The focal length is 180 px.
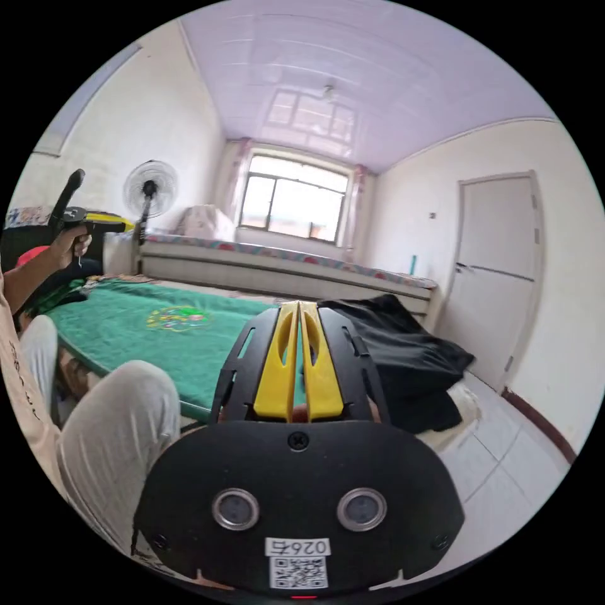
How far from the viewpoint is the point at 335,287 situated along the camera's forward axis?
227.7 cm

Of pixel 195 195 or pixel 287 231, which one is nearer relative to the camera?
pixel 195 195

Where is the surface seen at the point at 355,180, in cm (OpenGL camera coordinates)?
(125.5, 313.9, -366.4)

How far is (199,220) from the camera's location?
9.223 feet

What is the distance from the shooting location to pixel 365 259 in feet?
14.14

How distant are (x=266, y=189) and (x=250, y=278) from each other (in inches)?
118.56

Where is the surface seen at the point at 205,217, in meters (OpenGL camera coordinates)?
(-1.929, 1.722, -2.840)

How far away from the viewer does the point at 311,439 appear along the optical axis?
4.5 cm

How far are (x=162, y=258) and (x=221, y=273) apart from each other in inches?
35.95

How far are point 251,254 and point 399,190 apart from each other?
3.62 meters

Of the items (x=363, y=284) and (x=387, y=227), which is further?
(x=387, y=227)

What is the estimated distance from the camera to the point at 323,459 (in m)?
0.04

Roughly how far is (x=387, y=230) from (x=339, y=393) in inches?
171.84

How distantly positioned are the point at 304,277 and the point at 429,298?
228.6 cm

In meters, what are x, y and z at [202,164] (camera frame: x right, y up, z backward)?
(-1.967, 2.722, -2.389)

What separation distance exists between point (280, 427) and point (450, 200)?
373.3 cm

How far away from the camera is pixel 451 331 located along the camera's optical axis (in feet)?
7.45

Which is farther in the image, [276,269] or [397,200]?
[397,200]

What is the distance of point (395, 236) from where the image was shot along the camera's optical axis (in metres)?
3.38

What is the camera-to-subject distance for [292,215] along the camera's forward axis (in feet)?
13.07

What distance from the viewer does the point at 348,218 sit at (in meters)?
3.95

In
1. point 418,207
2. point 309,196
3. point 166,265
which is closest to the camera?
point 166,265

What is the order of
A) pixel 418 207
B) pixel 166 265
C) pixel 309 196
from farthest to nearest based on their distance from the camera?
pixel 309 196 → pixel 418 207 → pixel 166 265
